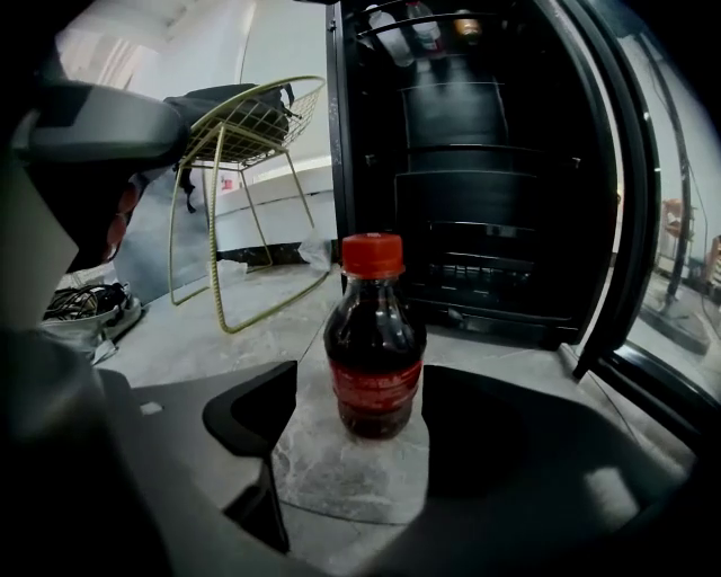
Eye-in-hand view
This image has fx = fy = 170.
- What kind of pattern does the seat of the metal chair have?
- An open wire grid
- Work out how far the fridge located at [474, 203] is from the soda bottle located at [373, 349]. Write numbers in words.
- Fifteen inches.
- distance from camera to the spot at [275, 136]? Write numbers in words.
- Fifteen inches.
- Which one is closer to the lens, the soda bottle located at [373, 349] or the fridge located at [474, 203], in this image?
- The soda bottle.
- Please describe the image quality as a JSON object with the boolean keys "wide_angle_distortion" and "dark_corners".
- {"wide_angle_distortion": true, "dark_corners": true}
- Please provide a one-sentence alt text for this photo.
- A red-capped bottle of dark liquid stands between the jaws of a gripper, with an open black cabinet and a wire chair behind it.
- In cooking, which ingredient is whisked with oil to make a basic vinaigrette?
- Vinegar
